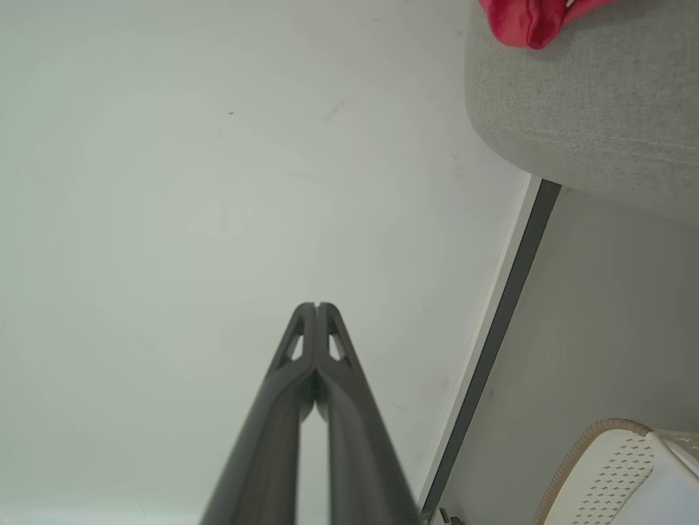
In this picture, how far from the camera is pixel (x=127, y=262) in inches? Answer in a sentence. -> Its depth is about 24.5 in.
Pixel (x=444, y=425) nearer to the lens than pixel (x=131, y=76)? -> No.
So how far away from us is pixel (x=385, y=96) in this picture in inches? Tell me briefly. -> 23.2 in.
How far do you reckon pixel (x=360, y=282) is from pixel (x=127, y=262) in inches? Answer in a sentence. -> My estimate is 17.2 in.
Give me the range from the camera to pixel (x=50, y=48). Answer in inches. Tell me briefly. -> Roughly 19.3 in from the viewpoint.
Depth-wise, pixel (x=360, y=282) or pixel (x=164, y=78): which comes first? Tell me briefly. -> Should be pixel (x=164, y=78).
